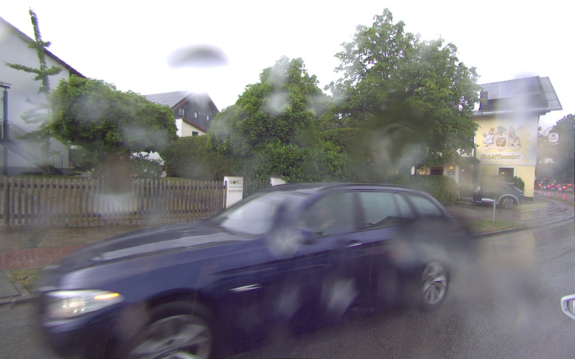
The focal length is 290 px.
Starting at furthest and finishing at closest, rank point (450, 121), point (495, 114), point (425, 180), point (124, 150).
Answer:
point (495, 114) → point (425, 180) → point (450, 121) → point (124, 150)

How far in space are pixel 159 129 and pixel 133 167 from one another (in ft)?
5.41

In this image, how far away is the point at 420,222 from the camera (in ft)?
11.6

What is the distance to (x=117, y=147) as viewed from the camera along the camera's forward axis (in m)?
10.7

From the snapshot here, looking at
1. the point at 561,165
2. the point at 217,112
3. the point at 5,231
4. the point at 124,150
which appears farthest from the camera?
the point at 561,165

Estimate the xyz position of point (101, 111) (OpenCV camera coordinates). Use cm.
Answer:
(-624, -224, 976)

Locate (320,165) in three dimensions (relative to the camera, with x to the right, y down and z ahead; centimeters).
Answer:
(111, -56, 1061)

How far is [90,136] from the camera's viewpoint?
36.5ft

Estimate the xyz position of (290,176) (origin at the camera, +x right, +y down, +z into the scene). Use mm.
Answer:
(32, -152, 9852)

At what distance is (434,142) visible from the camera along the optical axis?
15.8 meters

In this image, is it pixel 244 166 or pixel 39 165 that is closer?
pixel 244 166

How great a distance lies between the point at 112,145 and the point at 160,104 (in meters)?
2.24

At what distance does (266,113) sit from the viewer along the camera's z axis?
31.1 ft

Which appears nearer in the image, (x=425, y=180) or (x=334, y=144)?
(x=334, y=144)

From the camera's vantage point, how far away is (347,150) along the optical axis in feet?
40.6

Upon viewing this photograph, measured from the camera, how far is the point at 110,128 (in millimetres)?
10127

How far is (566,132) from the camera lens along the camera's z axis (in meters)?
67.8

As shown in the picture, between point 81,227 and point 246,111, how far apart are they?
17.6 feet

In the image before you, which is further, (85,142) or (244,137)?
(85,142)

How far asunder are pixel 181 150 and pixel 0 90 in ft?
32.7

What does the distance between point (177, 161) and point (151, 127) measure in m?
12.6

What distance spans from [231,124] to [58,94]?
5858mm

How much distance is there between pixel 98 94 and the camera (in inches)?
383
